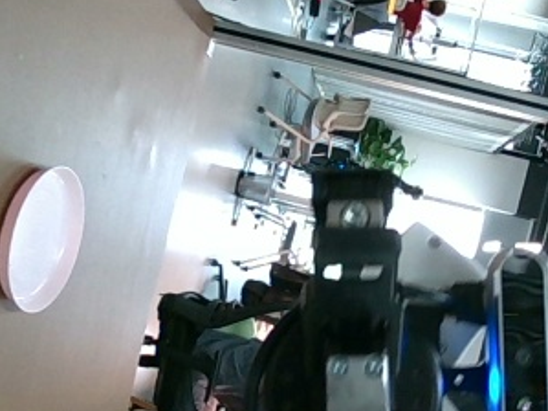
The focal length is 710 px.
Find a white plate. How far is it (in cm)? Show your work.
Pixel: (41, 232)
Opposite edges: (23, 308), (58, 168)
Size in pixels = √((58 − 23)² + (308 − 168)²) = 144 px
Physical size ≈ 17.6 cm
Depth = focal length × physical size / size in pixels = 710 × 17.6 / 144 = 86.8 cm
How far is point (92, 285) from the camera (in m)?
1.099
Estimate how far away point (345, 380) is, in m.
0.209
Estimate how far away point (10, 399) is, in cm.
91.0
